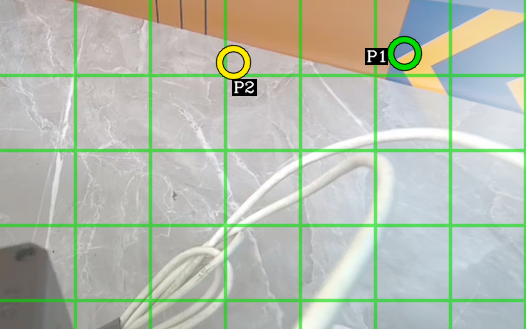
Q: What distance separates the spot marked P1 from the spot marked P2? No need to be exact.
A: approximately 0.15 m
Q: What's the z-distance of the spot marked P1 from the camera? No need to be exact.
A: approximately 0.45 m
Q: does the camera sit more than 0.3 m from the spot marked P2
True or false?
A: true
